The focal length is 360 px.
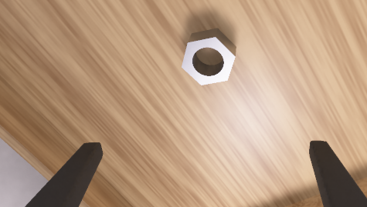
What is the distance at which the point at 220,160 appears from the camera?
243mm

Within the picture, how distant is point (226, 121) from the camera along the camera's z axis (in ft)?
0.738

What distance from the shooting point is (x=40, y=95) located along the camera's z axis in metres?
0.237

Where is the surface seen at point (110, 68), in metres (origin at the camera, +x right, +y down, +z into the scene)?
(-0.041, -0.021, 0.218)

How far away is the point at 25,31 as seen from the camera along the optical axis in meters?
0.215

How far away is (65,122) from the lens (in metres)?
0.246

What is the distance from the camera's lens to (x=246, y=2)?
18.3 centimetres

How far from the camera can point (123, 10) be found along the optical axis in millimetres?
198

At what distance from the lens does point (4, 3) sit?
208 millimetres

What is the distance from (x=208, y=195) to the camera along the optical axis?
0.262m
